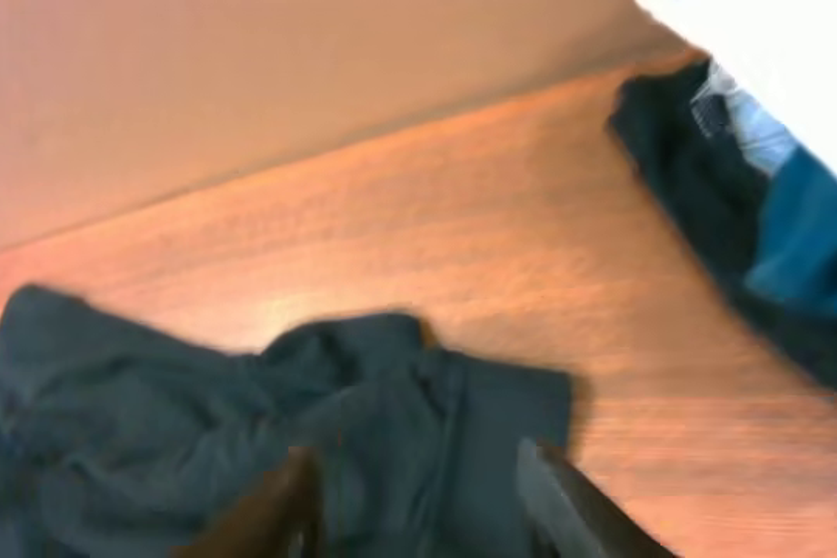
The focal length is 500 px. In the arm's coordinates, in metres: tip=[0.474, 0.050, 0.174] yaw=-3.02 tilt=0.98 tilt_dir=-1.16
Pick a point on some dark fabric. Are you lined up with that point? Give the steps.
Dark fabric: at (828, 272)
Where the gripper would land if lowered straight down: (575, 514)
Error right in the image ≈ 0.110 m
Error up in the image ≈ 0.075 m
Image right, in the arm's axes = (cos(yaw), sin(yaw)) = (cos(-3.02), sin(-3.02)) = (-0.993, -0.121)
Image up, in the arm's axes = (-sin(yaw), cos(yaw)) = (0.121, -0.993)
Move = error right · image right + error up · image up = 0.110 · (-0.993, -0.121) + 0.075 · (0.121, -0.993) = (-0.100, -0.088) m
Target = tip + move = (0.474, 0.050) + (-0.100, -0.088) = (0.374, -0.038) m
Length of the move = √((-0.100)² + (-0.088)²) = 0.133 m
Lined up (within 0.02 m)? 0.133 ≥ 0.02, so no
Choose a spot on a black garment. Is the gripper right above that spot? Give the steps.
Black garment: at (121, 427)
Where the gripper would land if lowered straight down: (575, 514)
Error right in the image ≈ -0.347 m
Error up in the image ≈ 0.066 m
Image right, in the arm's axes = (cos(yaw), sin(yaw)) = (cos(-3.02), sin(-3.02)) = (-0.993, -0.121)
Image up, in the arm's axes = (-sin(yaw), cos(yaw)) = (0.121, -0.993)
Move = error right · image right + error up · image up = -0.347 · (-0.993, -0.121) + 0.066 · (0.121, -0.993) = (0.353, -0.024) m
Target = tip + move = (0.474, 0.050) + (0.353, -0.024) = (0.827, 0.026) m
Length of the move = √(0.353² + (-0.024)²) = 0.354 m
Lined up (within 0.02 m)? 0.354 ≥ 0.02, so no
